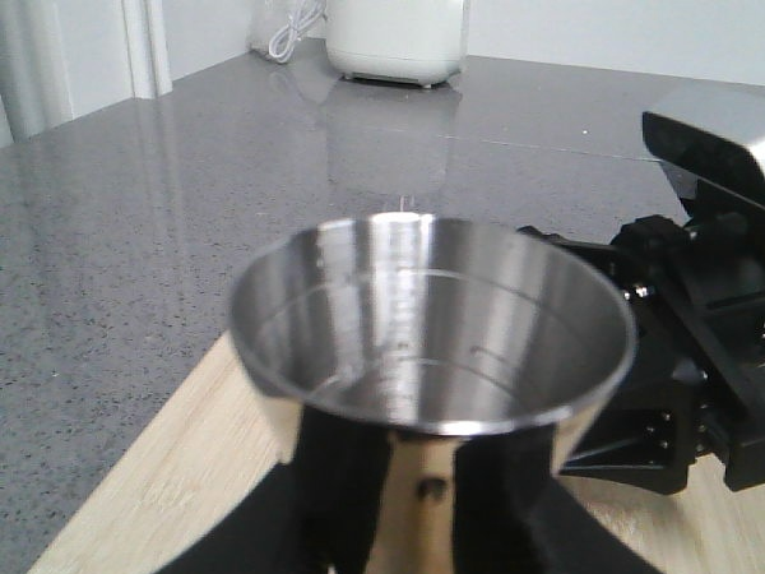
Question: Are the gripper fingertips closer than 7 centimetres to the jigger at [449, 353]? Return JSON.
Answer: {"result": true}

